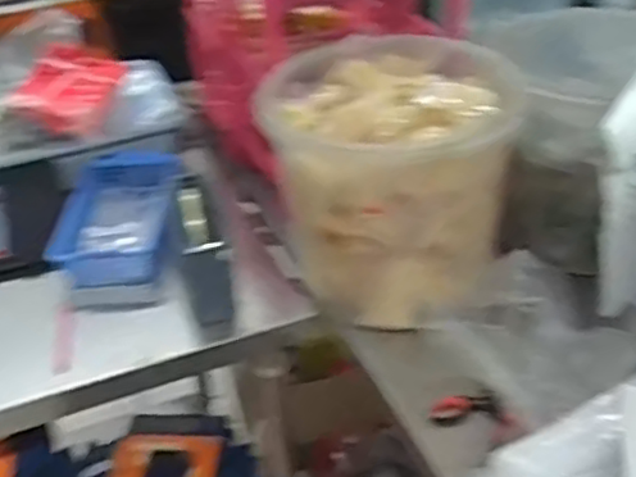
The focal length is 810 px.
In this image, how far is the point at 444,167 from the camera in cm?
79.6

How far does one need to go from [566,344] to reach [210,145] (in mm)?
658

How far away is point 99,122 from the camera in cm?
115.7

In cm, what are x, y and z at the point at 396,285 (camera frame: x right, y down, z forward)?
(8.7, 5.2, 89.5)

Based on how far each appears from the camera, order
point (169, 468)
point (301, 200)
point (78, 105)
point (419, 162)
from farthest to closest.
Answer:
1. point (169, 468)
2. point (78, 105)
3. point (301, 200)
4. point (419, 162)

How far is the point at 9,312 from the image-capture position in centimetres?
106.5

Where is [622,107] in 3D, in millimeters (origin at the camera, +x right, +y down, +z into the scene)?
(288, -124, 767)

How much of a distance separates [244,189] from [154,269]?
0.887 feet

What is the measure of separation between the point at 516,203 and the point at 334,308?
261mm

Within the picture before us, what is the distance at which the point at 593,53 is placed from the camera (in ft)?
3.781

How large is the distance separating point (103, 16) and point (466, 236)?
154.2cm

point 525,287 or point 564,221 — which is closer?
point 525,287

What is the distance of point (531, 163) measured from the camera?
92.7 centimetres

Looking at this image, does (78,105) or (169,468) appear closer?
(78,105)

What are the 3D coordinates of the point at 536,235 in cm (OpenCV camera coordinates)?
(28.3, -0.4, 105.1)

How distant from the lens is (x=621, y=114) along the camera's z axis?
2.528ft

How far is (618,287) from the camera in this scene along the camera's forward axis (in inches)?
32.82

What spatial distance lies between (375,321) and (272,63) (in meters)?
0.374

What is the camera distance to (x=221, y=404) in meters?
1.823

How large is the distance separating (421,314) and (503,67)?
0.999 ft

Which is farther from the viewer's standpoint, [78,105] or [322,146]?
[78,105]

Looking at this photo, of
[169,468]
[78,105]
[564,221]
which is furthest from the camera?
[169,468]

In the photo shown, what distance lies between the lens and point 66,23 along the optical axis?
4.121 feet
